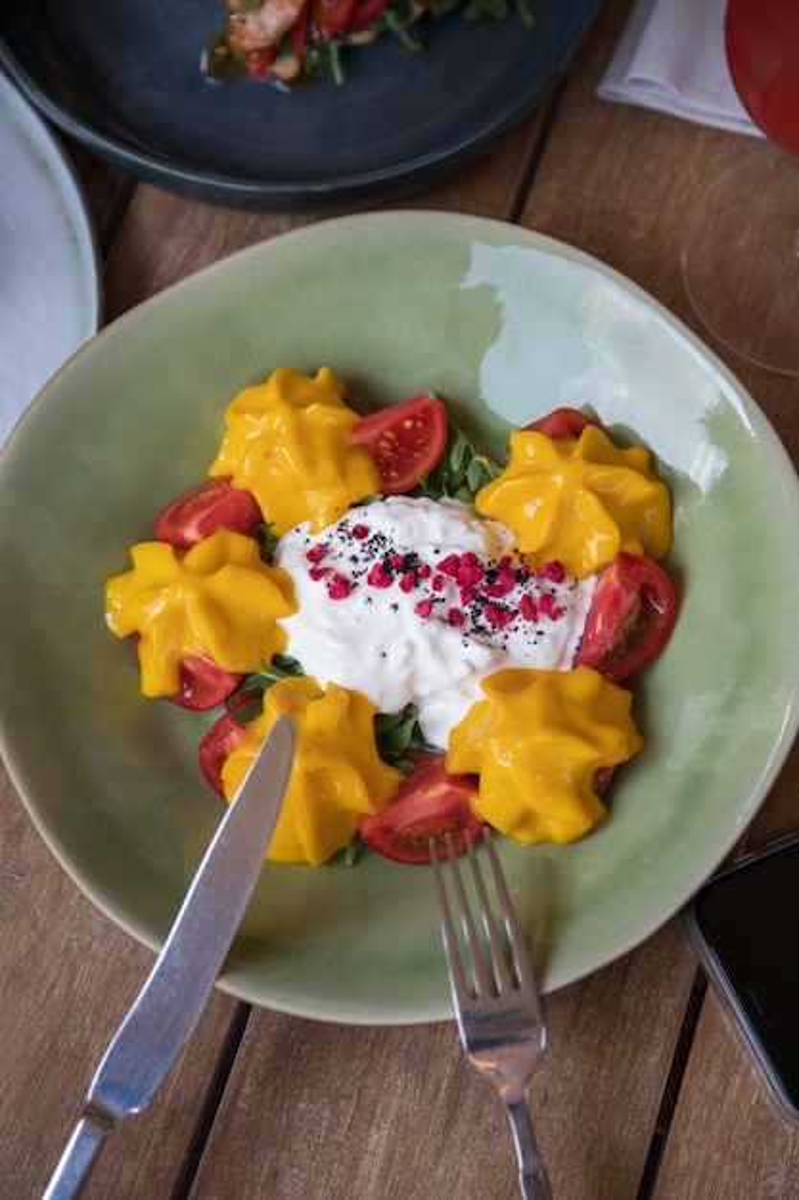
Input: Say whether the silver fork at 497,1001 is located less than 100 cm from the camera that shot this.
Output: Yep.
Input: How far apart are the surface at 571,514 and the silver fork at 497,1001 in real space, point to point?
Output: Looks like 14.4 cm.
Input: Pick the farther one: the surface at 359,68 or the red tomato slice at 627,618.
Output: It would be the surface at 359,68.
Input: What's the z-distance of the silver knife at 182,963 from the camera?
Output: About 54.8 cm from the camera.
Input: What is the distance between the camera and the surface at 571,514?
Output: 59.6 cm or so.
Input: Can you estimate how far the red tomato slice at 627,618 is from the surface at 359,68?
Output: It's about 23.0 cm.
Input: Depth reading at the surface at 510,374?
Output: Roughly 63.1 cm from the viewpoint.
